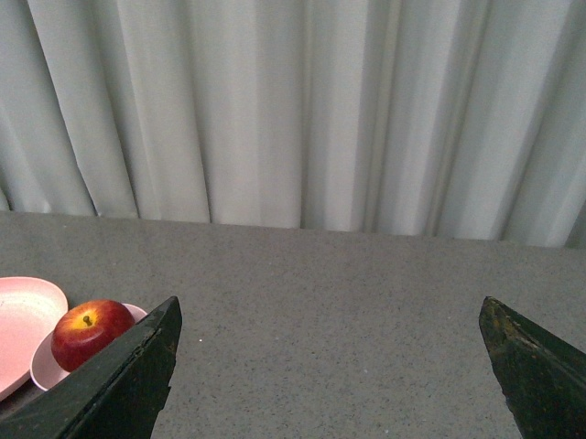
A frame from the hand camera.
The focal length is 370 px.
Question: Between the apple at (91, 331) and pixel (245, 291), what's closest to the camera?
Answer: The apple at (91, 331)

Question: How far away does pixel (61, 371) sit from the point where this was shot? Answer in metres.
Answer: 0.395 m

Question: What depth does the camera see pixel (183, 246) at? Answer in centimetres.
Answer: 63.7 cm

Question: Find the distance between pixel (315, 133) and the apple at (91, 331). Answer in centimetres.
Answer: 43.8 cm

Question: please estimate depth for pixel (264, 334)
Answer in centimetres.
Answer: 46.7 cm

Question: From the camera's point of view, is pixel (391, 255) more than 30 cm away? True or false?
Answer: True

